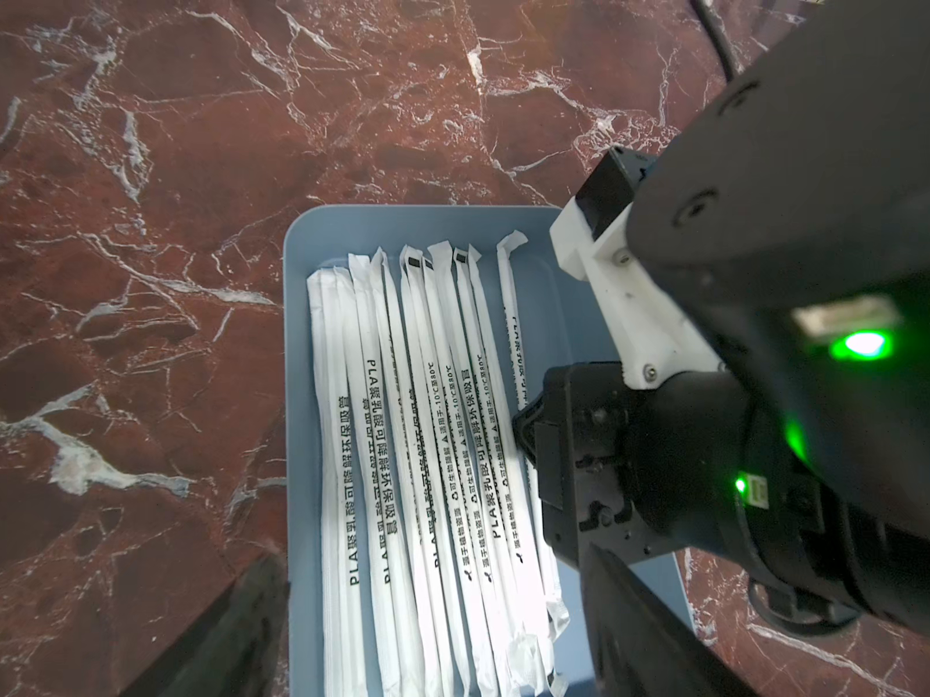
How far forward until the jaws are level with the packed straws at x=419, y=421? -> Projected onto the approach axis, the distance from the fingertips to the packed straws at x=419, y=421 comes to 12.0 cm.
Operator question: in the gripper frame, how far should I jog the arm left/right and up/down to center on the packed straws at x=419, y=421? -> The in-plane displacement from the gripper axis to the packed straws at x=419, y=421 amounts to 0.8 cm to the left and 5.0 cm down.
